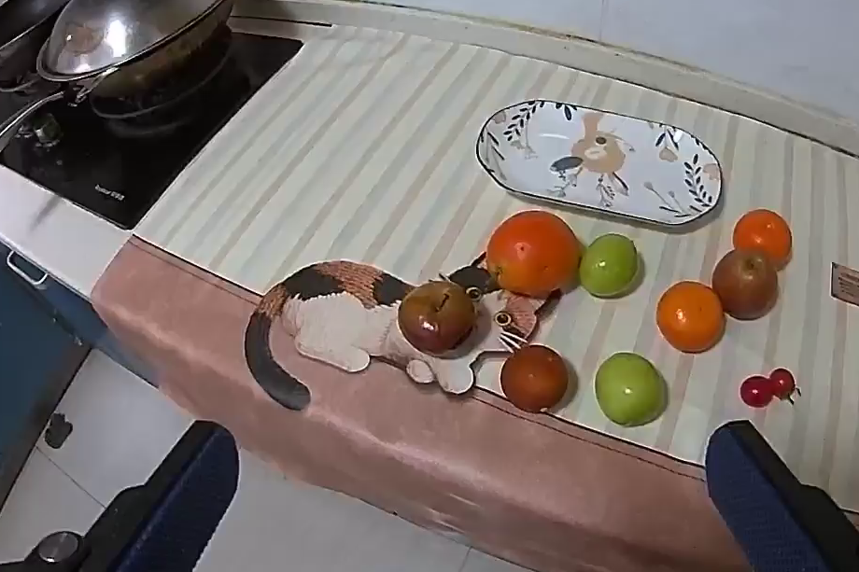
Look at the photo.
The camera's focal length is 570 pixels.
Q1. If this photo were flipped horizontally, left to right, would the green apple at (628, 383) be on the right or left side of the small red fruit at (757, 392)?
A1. right

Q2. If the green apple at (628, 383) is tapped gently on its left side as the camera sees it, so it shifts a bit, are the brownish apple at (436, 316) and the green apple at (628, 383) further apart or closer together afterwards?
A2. further apart

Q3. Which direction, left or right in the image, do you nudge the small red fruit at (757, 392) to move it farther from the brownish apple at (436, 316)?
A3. right

